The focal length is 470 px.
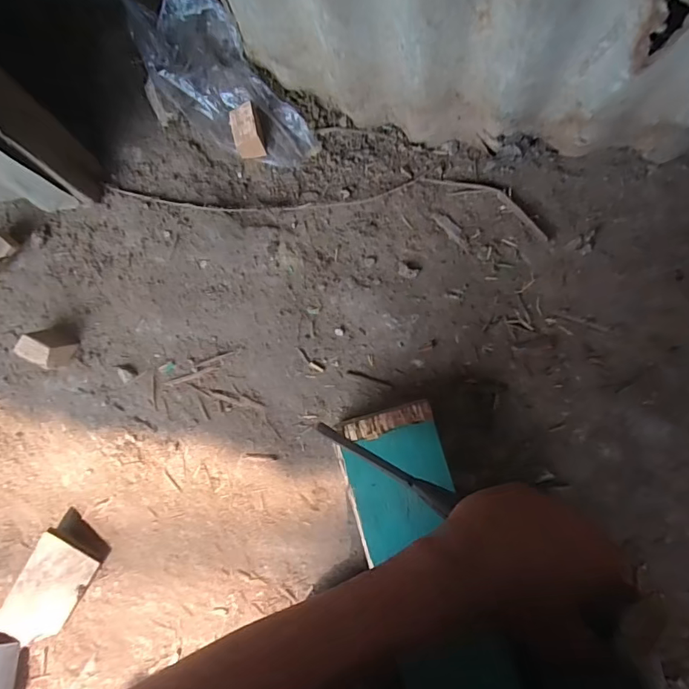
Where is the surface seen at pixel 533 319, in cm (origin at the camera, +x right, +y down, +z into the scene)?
(18.6, -2.5, 47.0)

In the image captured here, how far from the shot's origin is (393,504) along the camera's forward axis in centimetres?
41.7

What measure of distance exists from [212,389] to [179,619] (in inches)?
9.22

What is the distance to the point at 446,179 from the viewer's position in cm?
49.7

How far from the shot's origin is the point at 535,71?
357 mm

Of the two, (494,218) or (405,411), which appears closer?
(405,411)

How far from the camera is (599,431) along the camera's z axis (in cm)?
46.3

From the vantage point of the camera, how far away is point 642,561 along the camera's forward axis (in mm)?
455

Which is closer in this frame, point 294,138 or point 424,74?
point 424,74

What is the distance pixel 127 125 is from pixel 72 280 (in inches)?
7.11

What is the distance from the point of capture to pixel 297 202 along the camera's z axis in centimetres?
50.7

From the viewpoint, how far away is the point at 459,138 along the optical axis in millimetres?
502

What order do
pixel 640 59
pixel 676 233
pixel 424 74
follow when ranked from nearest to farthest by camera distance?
pixel 640 59 → pixel 424 74 → pixel 676 233

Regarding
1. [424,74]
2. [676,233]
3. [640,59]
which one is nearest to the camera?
[640,59]

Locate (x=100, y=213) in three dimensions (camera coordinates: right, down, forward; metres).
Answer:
(-0.264, -0.142, 0.508)

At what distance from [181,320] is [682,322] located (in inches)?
19.35

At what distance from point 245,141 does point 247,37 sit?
0.325ft

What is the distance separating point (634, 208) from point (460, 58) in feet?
0.765

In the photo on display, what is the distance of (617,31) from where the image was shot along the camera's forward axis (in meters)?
0.327

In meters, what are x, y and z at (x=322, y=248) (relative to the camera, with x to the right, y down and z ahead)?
(-0.023, -0.099, 0.492)

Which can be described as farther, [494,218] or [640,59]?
[494,218]

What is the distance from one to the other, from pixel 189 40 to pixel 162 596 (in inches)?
22.89

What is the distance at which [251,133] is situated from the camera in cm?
48.3
